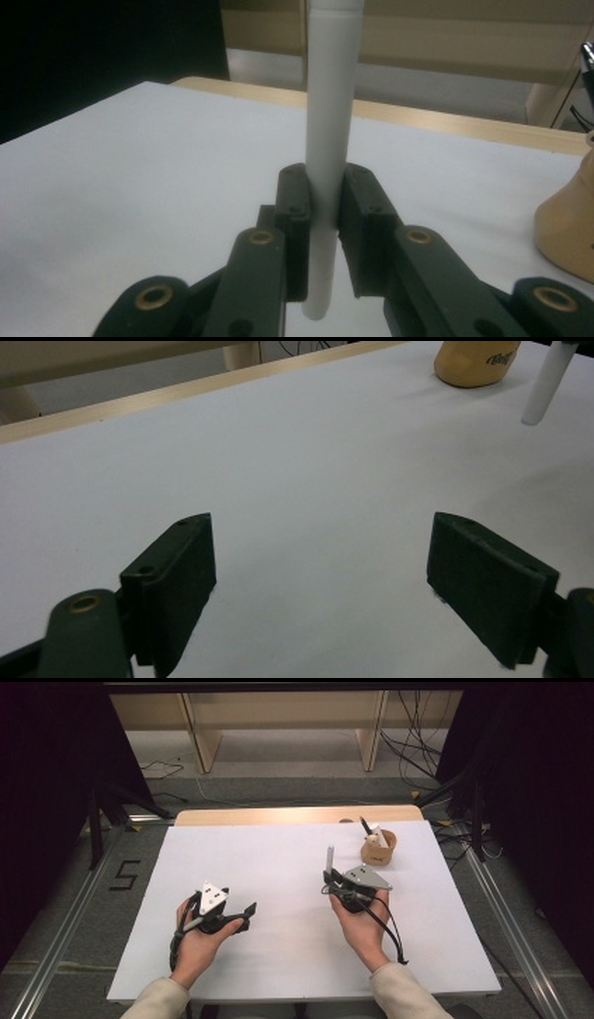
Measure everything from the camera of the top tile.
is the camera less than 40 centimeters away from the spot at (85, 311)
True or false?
True.

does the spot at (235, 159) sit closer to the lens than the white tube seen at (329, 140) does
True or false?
False.

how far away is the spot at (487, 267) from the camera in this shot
Close to 20.6 centimeters.

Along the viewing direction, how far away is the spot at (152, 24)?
101.4 centimeters.

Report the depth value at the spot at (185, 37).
About 115.2 centimeters from the camera.

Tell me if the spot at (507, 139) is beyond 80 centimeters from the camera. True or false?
False.

